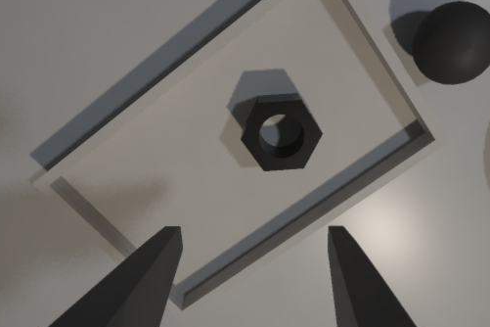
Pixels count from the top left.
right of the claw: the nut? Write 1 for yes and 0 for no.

1

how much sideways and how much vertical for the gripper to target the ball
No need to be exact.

Right 89 millimeters / up 49 millimeters.

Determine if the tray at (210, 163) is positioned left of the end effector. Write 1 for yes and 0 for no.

1

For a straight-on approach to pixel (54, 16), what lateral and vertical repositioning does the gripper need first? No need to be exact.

Left 112 millimeters / up 60 millimeters.

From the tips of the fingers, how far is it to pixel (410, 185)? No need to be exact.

157 millimeters.

